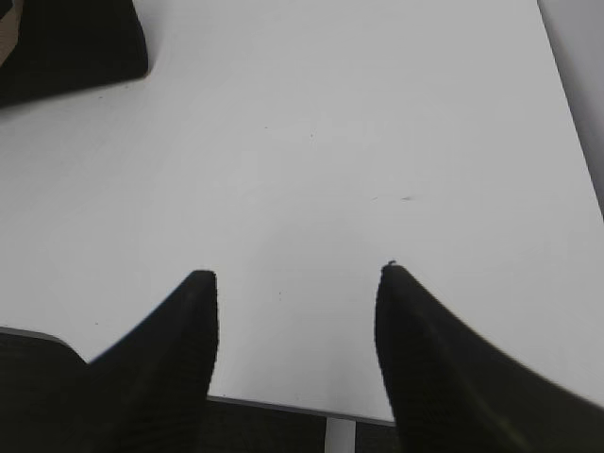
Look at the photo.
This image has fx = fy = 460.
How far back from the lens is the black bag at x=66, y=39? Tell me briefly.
376 millimeters from the camera.
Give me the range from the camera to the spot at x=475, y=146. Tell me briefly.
Close to 436 millimeters.
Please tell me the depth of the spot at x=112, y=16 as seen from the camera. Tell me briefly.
About 381 millimeters from the camera.
